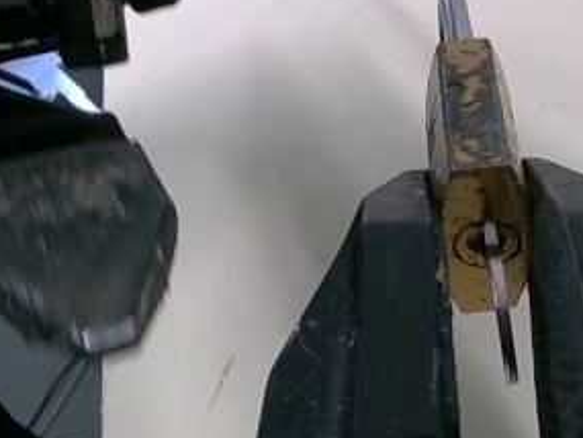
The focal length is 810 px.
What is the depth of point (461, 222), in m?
0.092
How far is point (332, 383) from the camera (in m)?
0.065
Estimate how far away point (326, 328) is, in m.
0.071
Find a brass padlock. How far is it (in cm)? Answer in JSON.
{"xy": [471, 166], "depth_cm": 8.9}
